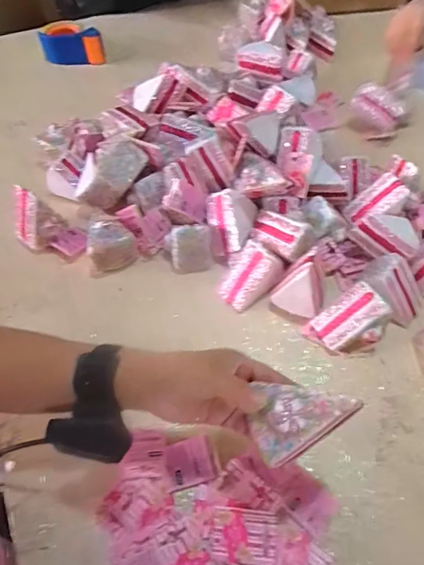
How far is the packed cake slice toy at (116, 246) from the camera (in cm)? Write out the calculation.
Endpoints: (105, 218), (105, 274)
Actual span ≈ 8.1 cm
Apparent span = 274 - 218 = 56 px
Focal length ≈ 410 px
Depth = focal length · actual span / apparent span = 410 · 8.1 / 56 = 59.3 cm
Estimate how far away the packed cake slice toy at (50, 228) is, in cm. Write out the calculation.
Endpoints: (14, 195), (86, 248)
Actual span ≈ 13.2 cm
Apparent span = √((86 - 14)² + (248 - 195)²) = 89 px
Depth = focal length · actual span / apparent span = 410 · 13.2 / 89 = 60.8 cm
